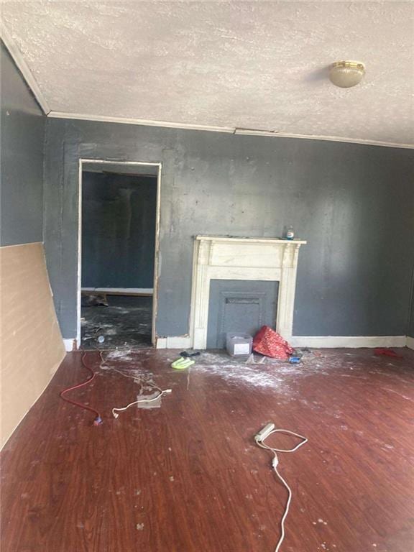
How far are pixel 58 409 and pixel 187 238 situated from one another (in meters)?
2.20

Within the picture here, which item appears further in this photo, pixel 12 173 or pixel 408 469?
pixel 12 173

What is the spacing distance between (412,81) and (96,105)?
2.61m

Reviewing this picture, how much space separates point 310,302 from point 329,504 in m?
2.83

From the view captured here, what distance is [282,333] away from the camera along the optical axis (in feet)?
14.7

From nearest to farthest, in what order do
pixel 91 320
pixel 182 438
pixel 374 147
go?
pixel 182 438 < pixel 374 147 < pixel 91 320

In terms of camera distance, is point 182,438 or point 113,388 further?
point 113,388

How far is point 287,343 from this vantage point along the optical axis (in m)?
4.37

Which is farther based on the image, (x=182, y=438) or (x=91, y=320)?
(x=91, y=320)

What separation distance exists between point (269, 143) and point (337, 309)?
211 cm

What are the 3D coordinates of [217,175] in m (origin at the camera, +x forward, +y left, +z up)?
(4.21, -0.12, 1.11)

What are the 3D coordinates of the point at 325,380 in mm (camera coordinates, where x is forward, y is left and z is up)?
(3566, -1106, -979)

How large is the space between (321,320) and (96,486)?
3.32m

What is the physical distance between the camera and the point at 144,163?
4.06m

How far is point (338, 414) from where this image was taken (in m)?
2.90

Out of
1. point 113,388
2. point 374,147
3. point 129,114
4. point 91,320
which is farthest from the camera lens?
point 91,320

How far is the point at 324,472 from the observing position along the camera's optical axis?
2.17 metres

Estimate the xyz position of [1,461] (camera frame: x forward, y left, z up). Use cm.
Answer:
(210, 113, -102)

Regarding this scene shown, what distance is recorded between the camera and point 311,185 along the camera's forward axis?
4.41m

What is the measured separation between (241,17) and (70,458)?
2.58m

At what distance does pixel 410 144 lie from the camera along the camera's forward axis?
4445mm

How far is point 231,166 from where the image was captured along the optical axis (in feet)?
13.9

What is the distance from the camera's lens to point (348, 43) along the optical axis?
2219 mm
